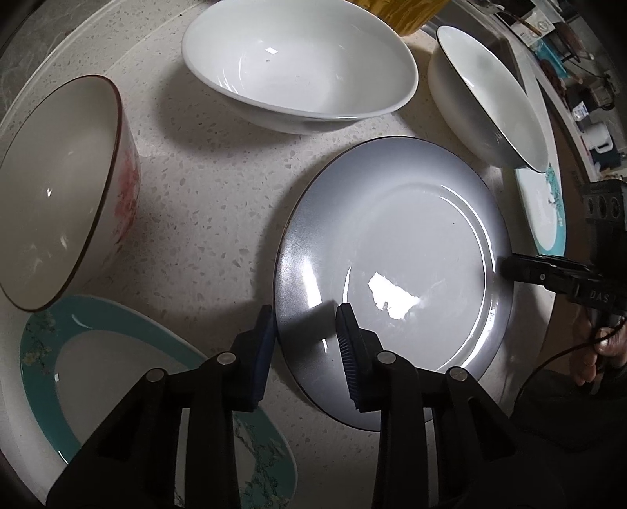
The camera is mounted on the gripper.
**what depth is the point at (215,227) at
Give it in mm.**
129 millimeters from the camera.

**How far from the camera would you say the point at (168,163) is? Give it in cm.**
12.4 centimeters or so.

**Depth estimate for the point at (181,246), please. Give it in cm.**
Close to 12.4 centimeters.

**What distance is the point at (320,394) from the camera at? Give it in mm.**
123 millimeters.

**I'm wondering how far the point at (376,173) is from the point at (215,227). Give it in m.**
Best guess: 0.103 meters.

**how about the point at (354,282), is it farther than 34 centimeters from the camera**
No.

